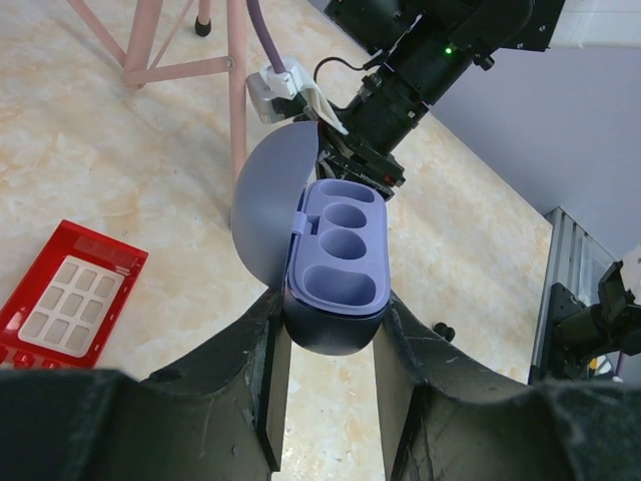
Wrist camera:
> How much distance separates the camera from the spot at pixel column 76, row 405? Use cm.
3.3 cm
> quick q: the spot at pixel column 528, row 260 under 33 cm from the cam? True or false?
false
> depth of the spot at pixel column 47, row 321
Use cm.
30.6 cm
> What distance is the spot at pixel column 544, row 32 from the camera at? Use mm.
298 mm
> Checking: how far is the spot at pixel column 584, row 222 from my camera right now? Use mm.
806 mm
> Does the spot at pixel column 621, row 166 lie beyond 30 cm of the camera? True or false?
true
